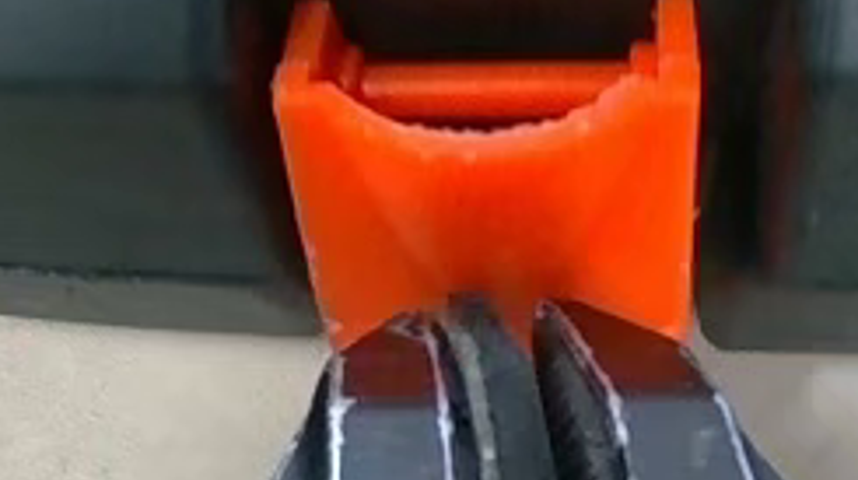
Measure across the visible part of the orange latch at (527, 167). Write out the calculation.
True span ≈ 2.5 cm
Opposite edges: (290, 172), (696, 164)
Span in the image = √((696 - 290)² + (172 - 164)²) = 406 px
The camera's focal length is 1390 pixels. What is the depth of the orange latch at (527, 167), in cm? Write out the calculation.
Distance from the camera = focal length × true span / span in the image = 1390 × 2.5 / 406 = 8.6 cm
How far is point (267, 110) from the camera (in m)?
0.09
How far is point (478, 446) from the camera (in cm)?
7.7
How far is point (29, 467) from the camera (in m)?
0.13
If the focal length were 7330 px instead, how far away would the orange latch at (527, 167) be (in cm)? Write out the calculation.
Distance from the camera = focal length × true span / span in the image = 7330 × 2.5 / 406 = 45.1 cm
